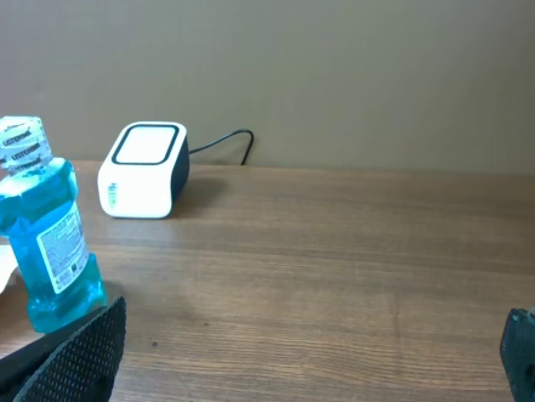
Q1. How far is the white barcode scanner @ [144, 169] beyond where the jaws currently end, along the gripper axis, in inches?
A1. 14.3 in.

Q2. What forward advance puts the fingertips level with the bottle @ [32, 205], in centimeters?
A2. 16.9 cm.

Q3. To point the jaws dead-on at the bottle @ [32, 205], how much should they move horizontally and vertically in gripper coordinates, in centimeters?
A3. Left by 19.8 cm and down by 5.8 cm.

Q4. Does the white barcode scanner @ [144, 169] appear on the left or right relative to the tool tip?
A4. Left.

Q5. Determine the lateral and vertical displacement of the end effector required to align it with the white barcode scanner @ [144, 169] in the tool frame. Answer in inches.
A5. Left by 8.1 in and down by 4.4 in.

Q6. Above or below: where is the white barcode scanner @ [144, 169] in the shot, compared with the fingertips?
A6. Above.

